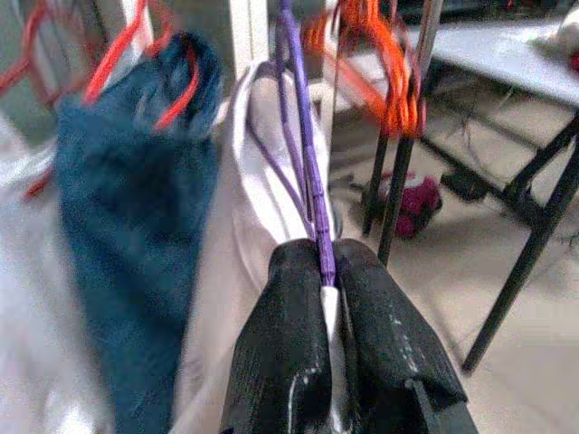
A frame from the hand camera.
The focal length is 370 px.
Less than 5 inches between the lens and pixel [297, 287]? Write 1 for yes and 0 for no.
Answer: 1
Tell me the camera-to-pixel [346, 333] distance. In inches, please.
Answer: 2.6 inches
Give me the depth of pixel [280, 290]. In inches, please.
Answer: 2.8 inches
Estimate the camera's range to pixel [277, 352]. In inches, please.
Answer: 2.3 inches
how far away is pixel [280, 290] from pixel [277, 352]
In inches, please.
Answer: 0.5 inches
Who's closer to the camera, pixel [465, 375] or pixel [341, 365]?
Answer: pixel [341, 365]
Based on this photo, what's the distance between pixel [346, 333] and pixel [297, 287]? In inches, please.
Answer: 0.5 inches
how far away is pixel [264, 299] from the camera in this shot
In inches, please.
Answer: 2.8 inches
